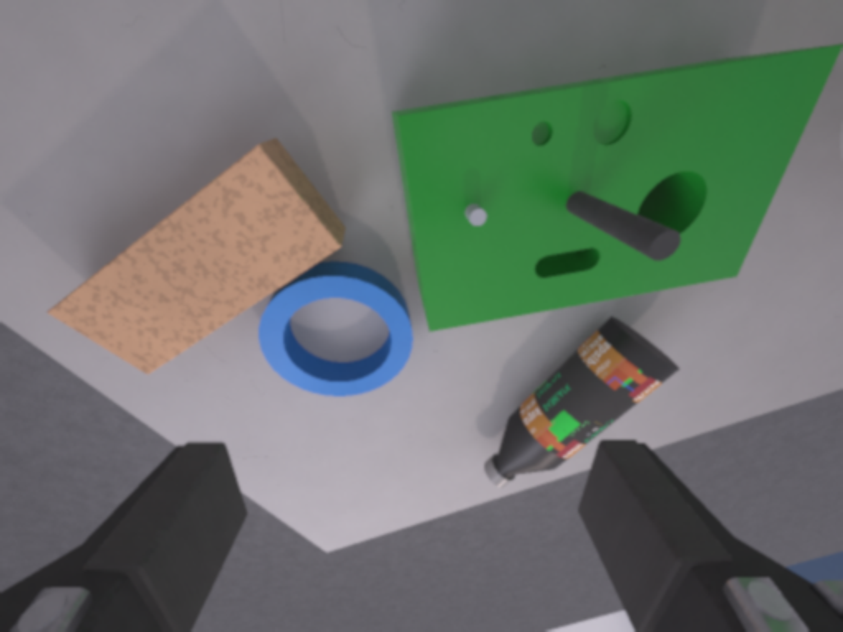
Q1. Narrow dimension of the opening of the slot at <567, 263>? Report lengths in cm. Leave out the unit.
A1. 1.4

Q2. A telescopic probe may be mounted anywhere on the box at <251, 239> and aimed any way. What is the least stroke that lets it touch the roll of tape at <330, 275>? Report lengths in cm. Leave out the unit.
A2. 0.5

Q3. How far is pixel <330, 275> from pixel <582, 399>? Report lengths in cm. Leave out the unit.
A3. 21.6

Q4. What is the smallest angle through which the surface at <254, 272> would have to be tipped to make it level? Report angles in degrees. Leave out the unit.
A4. 0

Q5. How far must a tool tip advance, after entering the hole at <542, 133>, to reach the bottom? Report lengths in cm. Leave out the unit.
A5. 0.4

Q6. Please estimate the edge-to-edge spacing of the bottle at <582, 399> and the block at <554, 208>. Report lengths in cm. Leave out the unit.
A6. 4.7

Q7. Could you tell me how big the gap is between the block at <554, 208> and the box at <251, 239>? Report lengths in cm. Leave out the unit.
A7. 4.1

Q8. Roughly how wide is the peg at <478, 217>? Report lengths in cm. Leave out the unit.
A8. 0.8

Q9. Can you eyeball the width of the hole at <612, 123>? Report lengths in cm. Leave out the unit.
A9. 1.8

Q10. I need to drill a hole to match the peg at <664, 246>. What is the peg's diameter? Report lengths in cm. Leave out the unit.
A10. 1.1

